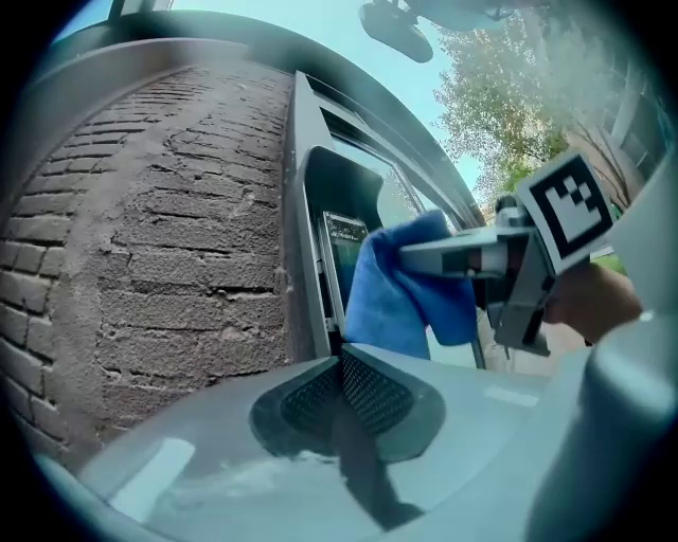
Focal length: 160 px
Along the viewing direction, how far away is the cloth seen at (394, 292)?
The cloth seen at (394, 292) is at a depth of 5.7 in.
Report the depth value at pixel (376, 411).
In camera coordinates, pixel (376, 411) has a depth of 2.7 in.
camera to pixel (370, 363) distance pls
The distance between the camera and pixel (370, 363) comes out to 3.2 in.
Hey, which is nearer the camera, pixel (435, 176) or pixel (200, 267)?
In the depth comparison of pixel (435, 176) and pixel (200, 267), the closer one is pixel (200, 267).
